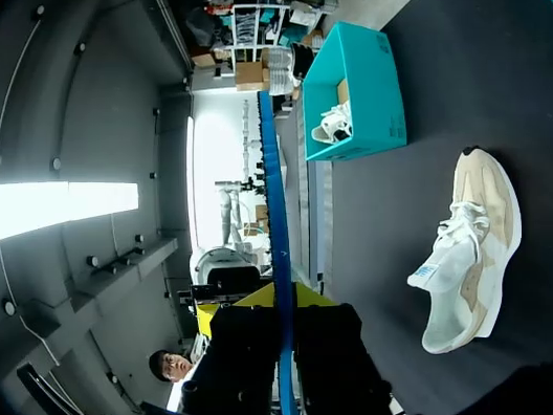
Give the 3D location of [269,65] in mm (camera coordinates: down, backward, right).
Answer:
(-1797, -2376, -106)

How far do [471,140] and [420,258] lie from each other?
25.4cm

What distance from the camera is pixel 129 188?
203.0 cm

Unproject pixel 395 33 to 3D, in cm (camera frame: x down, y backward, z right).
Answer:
(-41.0, -33.6, 27.3)

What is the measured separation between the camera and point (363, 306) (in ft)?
2.035

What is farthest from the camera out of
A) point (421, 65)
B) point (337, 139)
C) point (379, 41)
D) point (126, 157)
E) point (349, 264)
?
point (126, 157)

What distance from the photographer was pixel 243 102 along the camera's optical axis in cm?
408.9

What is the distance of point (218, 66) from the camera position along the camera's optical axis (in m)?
4.227

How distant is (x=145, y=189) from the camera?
403.3cm

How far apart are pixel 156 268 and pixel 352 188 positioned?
15.876 feet

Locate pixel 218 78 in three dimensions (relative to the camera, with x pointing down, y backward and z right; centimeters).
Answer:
(-299.0, -436.0, -138.7)

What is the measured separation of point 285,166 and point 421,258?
173.7 cm

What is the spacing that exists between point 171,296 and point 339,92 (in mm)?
5731

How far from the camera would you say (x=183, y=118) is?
451.6cm

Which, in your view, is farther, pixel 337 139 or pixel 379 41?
pixel 337 139

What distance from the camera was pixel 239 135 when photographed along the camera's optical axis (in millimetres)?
4621

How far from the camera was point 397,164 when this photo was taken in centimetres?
44.4

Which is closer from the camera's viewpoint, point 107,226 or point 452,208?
point 452,208

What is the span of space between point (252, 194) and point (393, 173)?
424.7 centimetres

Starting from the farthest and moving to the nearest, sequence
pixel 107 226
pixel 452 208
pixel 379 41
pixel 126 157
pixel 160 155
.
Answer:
1. pixel 160 155
2. pixel 126 157
3. pixel 107 226
4. pixel 379 41
5. pixel 452 208

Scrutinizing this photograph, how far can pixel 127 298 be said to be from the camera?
2.918 meters

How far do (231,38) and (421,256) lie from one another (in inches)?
158.68

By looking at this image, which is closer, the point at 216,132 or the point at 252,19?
the point at 252,19
